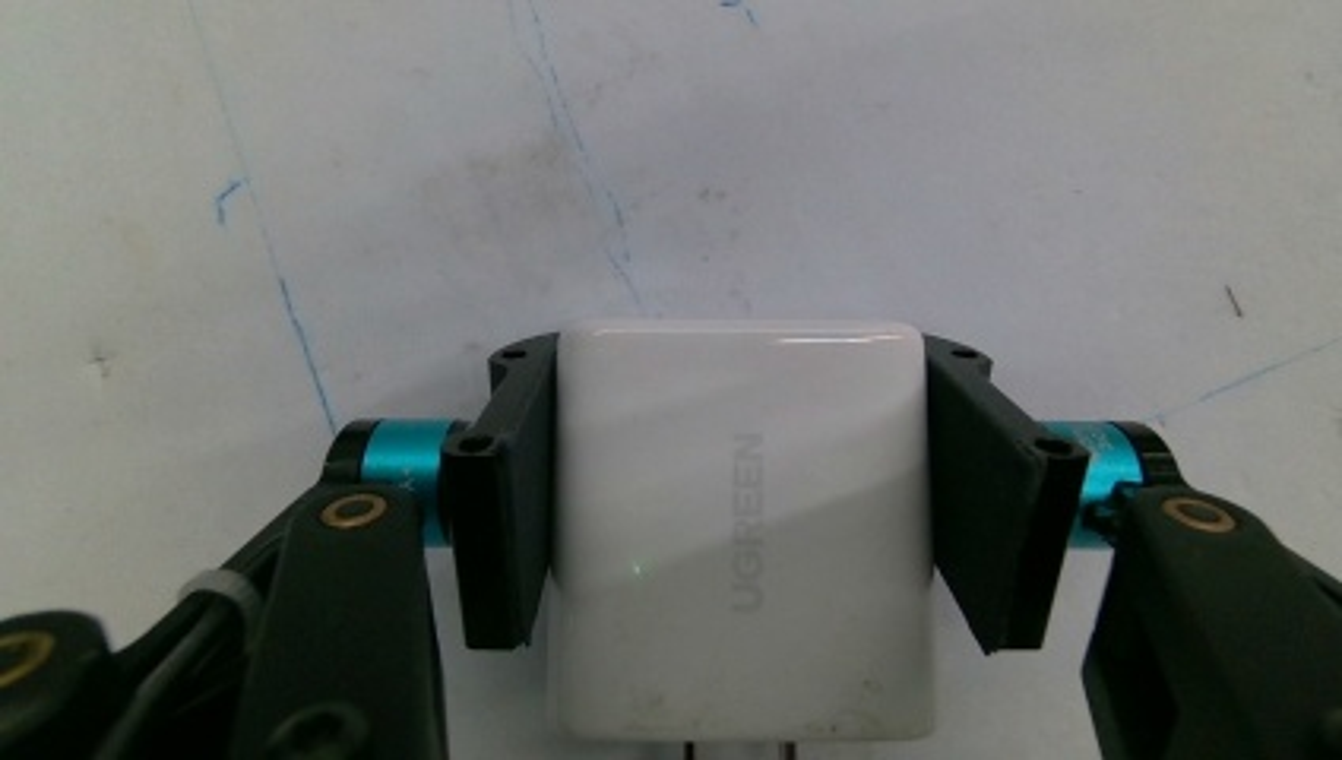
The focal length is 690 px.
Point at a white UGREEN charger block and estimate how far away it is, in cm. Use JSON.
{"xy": [742, 628], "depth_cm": 8.2}
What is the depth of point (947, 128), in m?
0.115
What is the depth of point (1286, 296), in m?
0.109
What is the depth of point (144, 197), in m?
0.116
